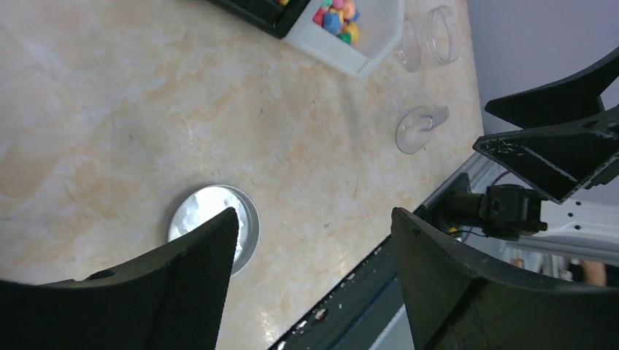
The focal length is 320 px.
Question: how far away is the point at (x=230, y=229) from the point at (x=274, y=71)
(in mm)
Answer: approx 235 mm

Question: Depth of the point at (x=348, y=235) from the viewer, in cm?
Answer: Close to 41.3 cm.

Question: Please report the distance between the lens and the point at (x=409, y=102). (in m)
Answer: Close to 0.510 m.

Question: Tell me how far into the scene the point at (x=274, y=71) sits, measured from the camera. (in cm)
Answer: Depth: 32.7 cm.

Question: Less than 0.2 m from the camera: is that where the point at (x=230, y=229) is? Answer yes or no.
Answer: yes

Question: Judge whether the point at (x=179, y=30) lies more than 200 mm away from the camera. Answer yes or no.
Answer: yes

